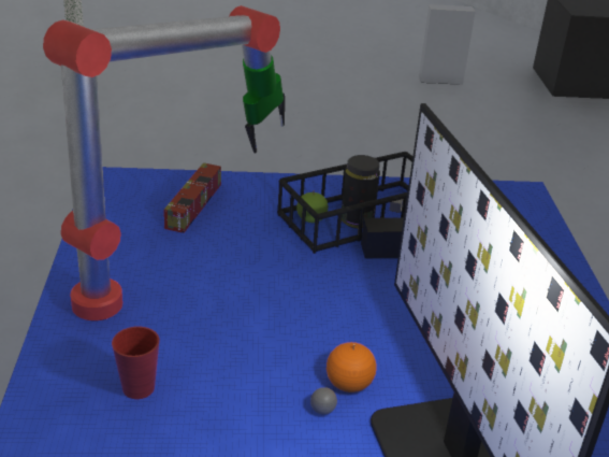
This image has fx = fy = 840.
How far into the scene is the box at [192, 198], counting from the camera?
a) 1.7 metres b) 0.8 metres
a) 1.7 metres

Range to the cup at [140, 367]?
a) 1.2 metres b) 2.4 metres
a) 1.2 metres

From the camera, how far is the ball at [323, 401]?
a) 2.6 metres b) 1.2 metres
b) 1.2 metres

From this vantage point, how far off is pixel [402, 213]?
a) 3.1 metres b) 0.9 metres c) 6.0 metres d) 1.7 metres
d) 1.7 metres

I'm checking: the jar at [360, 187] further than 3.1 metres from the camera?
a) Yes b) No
b) No

